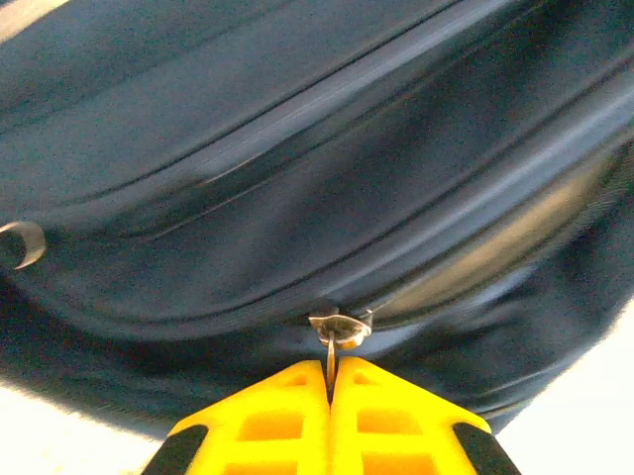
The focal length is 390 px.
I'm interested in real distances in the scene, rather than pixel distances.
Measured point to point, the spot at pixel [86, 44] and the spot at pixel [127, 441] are 15.4 centimetres apart.
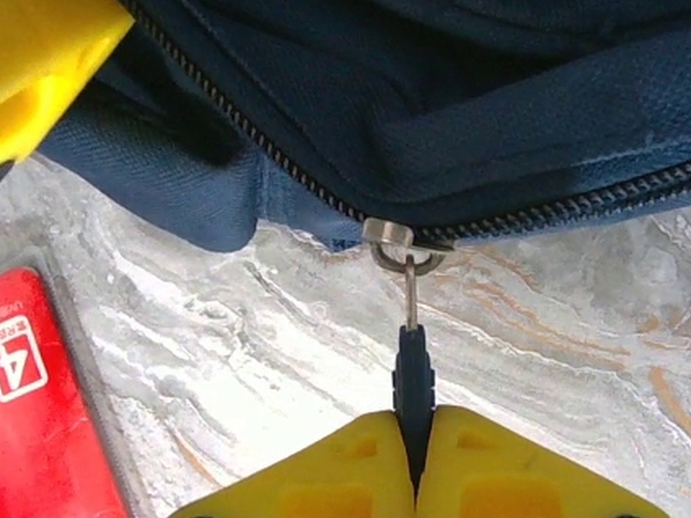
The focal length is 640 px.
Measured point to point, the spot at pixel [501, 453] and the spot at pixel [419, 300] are 9.0 centimetres apart.
